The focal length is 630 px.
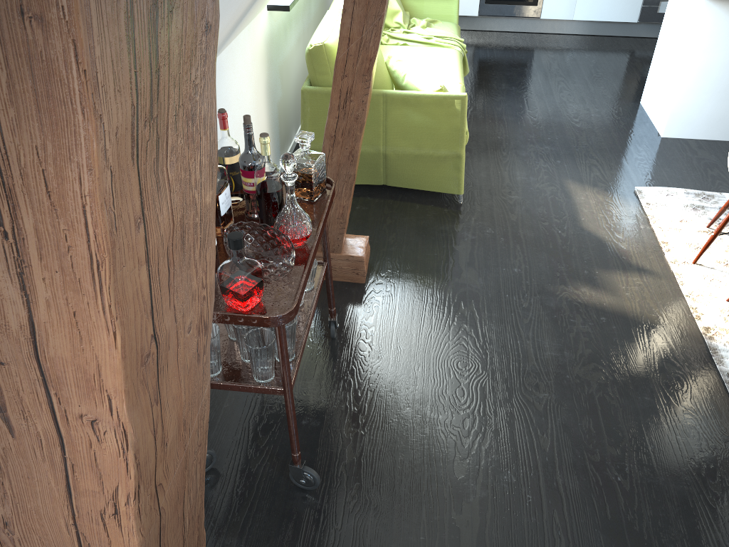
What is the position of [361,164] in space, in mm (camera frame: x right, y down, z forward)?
(-18, -594, 3455)

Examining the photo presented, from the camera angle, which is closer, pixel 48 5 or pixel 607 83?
pixel 48 5

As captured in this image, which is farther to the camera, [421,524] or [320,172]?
[320,172]

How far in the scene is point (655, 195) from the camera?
3.55 meters

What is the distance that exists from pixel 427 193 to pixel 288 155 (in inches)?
76.9

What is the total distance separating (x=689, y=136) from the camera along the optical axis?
418 centimetres

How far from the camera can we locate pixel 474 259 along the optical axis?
3.06 metres

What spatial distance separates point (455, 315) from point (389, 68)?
1.46m

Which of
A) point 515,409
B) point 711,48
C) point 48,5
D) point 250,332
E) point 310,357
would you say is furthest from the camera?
point 711,48

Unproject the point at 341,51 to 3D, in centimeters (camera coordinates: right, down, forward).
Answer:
(-8, -80, 229)

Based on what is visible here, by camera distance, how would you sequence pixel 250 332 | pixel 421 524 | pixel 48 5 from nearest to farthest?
pixel 48 5 < pixel 250 332 < pixel 421 524

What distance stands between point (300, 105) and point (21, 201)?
405 centimetres

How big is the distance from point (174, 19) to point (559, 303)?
2.69 m

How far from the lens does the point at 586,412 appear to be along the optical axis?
229 centimetres

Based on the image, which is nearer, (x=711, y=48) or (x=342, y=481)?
(x=342, y=481)

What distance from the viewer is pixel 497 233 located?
10.6 feet

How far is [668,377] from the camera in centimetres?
243

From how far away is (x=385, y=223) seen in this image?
130 inches

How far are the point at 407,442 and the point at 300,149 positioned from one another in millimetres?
1055

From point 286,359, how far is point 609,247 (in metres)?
2.05

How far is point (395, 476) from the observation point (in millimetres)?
2064

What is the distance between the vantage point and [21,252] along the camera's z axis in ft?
0.86

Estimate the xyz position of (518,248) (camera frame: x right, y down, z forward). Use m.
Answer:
(0.77, -0.13, 3.14)
